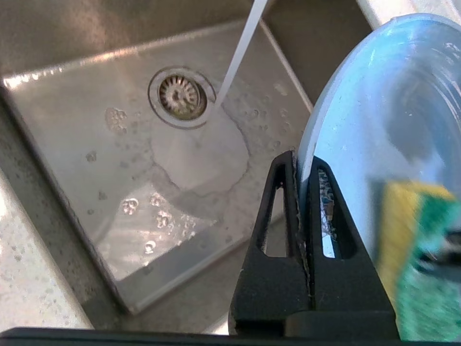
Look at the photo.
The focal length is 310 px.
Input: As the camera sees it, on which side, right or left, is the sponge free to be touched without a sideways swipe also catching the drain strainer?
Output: right
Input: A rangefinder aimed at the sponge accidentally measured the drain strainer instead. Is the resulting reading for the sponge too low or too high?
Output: too high
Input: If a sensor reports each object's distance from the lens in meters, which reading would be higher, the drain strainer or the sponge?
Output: the drain strainer
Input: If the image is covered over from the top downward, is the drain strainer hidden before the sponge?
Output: yes
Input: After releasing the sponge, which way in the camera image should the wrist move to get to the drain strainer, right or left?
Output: left
